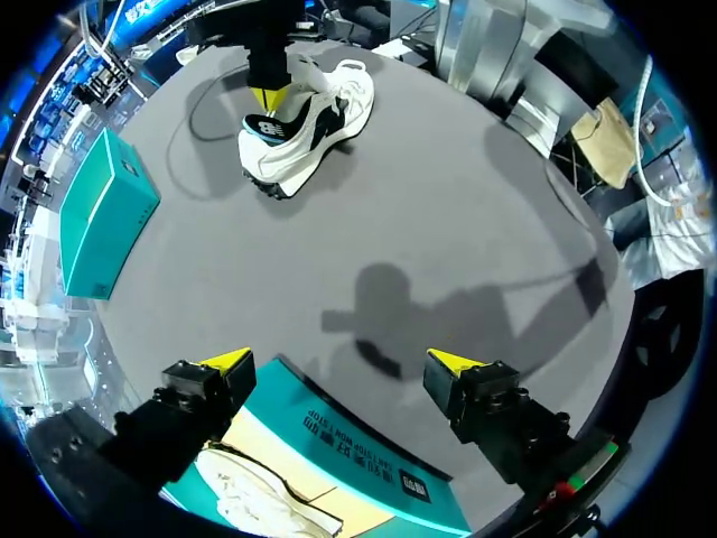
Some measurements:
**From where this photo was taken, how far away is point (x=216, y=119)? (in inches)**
roughly 15.4 in

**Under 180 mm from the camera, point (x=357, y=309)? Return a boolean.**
false

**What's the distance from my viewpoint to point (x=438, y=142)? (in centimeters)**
roughly 34.8 cm

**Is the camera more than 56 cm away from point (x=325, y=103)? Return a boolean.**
false

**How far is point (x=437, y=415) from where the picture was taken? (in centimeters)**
roughly 28.3 cm

